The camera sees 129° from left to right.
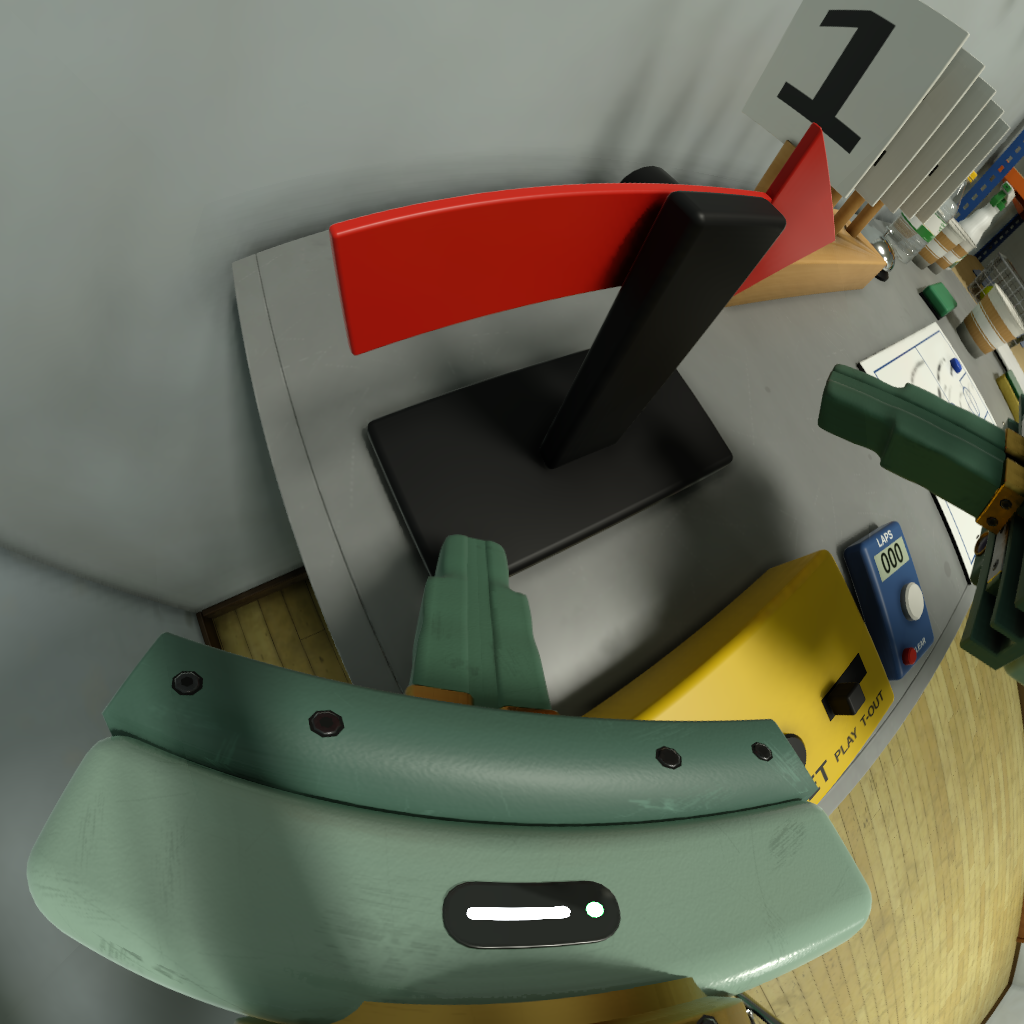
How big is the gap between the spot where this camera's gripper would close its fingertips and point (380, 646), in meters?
0.063

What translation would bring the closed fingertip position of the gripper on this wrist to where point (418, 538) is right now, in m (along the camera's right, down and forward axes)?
(-0.024, -0.006, 0.032)

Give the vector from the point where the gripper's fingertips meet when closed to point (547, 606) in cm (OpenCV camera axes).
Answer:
(3.0, 2.4, 4.5)

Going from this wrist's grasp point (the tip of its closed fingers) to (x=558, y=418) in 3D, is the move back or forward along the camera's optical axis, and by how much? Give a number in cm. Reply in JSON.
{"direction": "forward", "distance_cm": 2.0}

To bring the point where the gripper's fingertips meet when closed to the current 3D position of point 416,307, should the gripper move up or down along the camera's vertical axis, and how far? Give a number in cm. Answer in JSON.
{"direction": "up", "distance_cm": 6.0}

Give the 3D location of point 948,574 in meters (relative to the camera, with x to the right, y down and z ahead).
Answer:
(0.370, 0.053, 0.257)

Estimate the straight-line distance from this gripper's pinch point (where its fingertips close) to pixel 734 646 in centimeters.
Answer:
10.4

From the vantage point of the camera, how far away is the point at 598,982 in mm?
27

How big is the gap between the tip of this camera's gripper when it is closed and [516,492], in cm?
5.4

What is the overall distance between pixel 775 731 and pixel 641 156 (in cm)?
44.2

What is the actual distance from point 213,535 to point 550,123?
2.193 feet

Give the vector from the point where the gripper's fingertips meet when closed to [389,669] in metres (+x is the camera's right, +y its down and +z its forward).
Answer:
(-0.036, 0.048, 0.025)

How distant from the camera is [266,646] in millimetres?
884

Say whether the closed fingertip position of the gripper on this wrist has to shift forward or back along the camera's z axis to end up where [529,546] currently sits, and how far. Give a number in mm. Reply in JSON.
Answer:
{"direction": "forward", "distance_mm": 38}

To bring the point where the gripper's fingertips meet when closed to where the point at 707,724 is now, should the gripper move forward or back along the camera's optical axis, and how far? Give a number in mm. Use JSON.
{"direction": "back", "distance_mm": 82}

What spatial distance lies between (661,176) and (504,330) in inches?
6.06

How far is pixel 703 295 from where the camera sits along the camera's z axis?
10.8 cm

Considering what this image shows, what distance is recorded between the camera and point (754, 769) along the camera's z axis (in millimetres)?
60

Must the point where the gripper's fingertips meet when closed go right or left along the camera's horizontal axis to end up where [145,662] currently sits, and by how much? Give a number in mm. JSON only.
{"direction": "left", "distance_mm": 38}

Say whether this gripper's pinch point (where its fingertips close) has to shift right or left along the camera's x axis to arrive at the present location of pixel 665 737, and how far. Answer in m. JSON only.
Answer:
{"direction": "right", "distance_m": 0.039}
